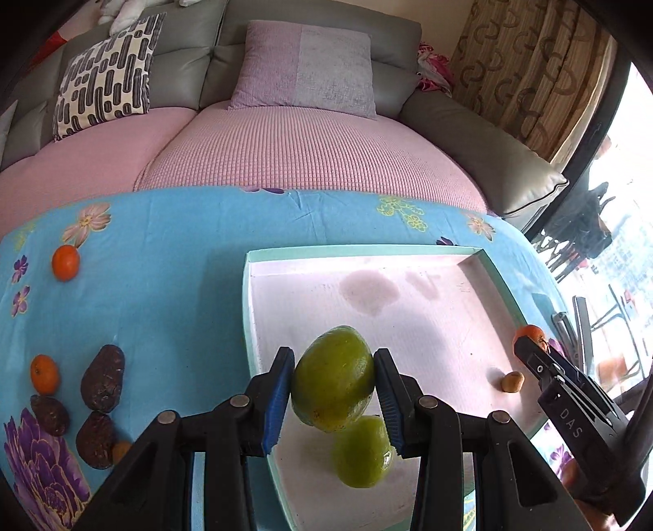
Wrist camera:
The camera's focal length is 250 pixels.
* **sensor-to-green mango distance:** 4 inches
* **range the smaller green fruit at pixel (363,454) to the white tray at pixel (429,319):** 6 inches
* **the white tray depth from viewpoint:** 9 inches
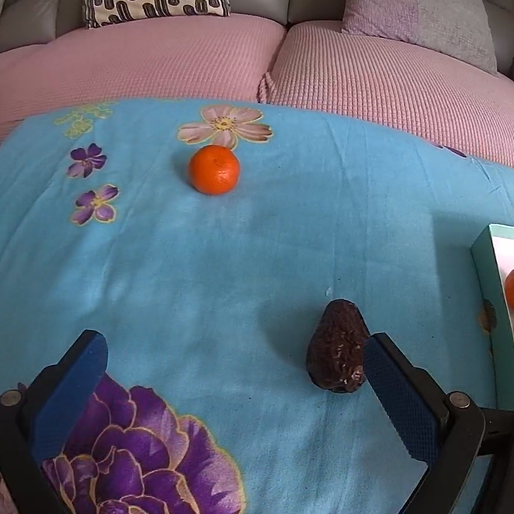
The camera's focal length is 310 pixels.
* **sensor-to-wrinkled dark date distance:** 5 inches
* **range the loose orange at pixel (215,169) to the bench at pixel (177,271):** 3 inches
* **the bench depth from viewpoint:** 7 inches
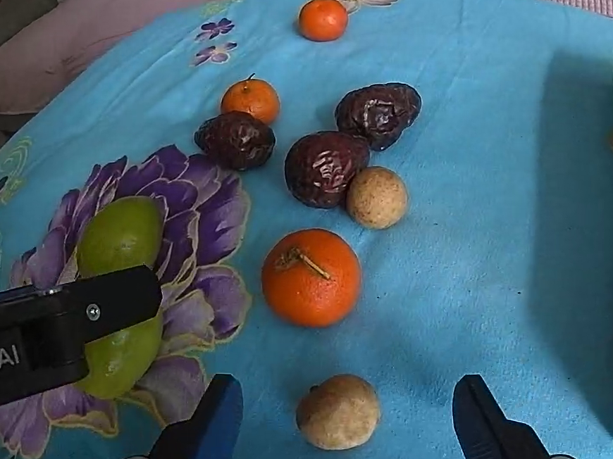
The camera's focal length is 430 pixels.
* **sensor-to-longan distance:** 5 inches
